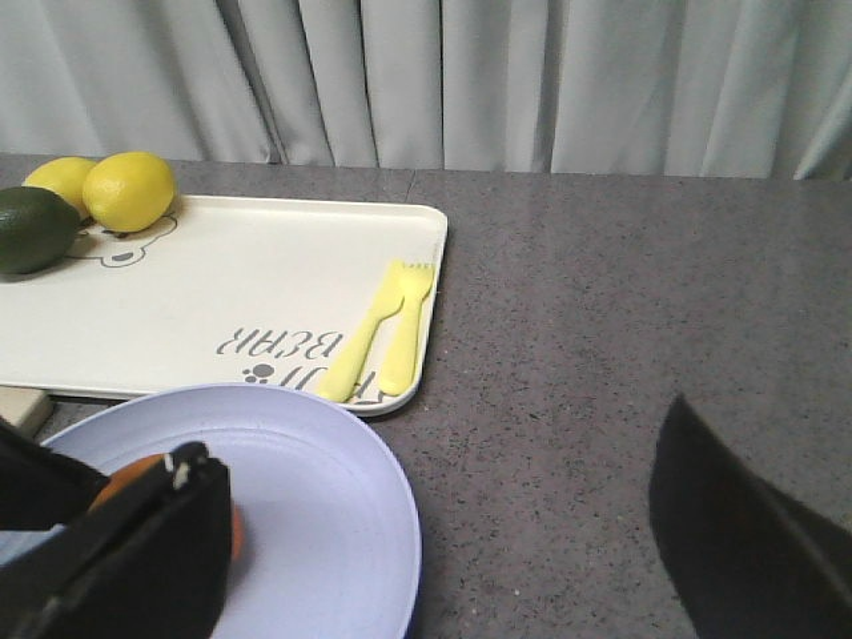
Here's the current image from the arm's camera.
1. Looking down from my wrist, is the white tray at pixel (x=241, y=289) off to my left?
yep
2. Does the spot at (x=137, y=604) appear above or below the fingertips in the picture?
below
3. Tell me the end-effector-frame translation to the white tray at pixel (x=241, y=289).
left: 0.147 m, then down: 0.099 m, then forward: 0.388 m
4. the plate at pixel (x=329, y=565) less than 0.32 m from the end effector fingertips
yep
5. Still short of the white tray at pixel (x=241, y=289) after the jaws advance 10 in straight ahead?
yep
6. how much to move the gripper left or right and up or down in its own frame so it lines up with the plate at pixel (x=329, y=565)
left: 0.049 m, then down: 0.160 m
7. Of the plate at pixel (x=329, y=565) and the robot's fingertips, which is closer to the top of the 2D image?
the robot's fingertips
